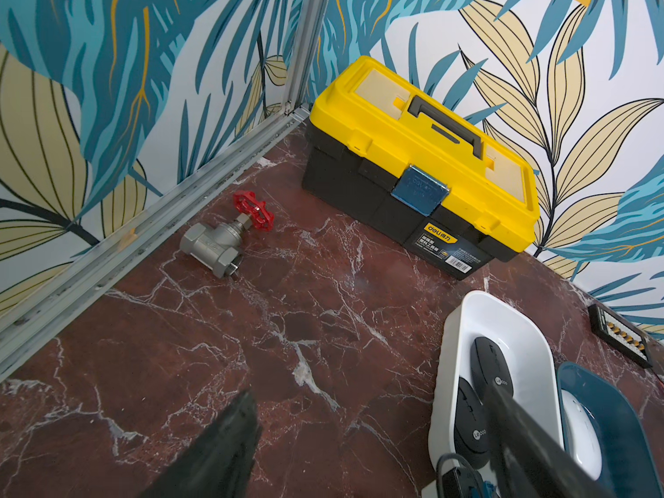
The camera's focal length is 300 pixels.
1. If this photo were rotated a quarter turn clockwise, would the black mouse at [490, 369] end up below or above the red handwheel at [247, 204]?
below
2. If a horizontal line swept up the image from its bottom edge, which would it touch first, the white mouse at [583, 444] or the red handwheel at [247, 204]?
the white mouse
3. If a scanner bar swept this photo starting at its right side, which would it pass over sooner, the white mouse at [583, 444] or the red handwheel at [247, 204]?
the white mouse
4. If you had to point to where the black mouse at [490, 369] isn't, would you point right or left of centre?
left
